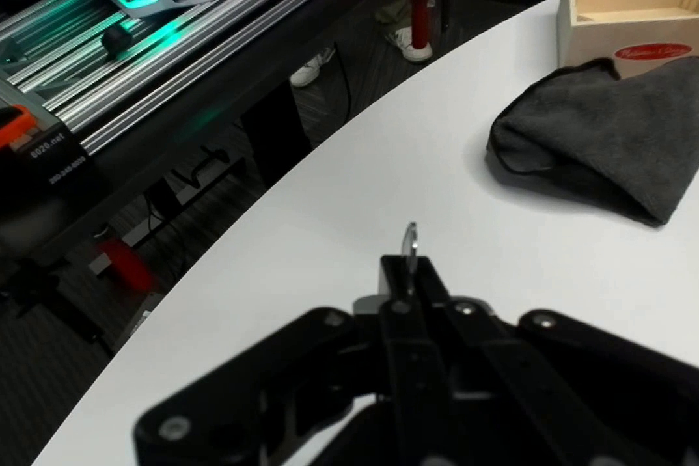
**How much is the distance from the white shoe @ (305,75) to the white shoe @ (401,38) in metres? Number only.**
0.398

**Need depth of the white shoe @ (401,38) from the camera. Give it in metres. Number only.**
1.851

